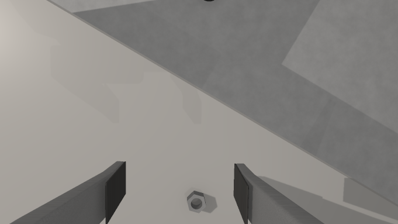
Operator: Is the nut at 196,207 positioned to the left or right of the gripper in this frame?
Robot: Right.
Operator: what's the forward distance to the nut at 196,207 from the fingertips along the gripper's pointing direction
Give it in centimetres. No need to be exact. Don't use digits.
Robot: Seven centimetres.
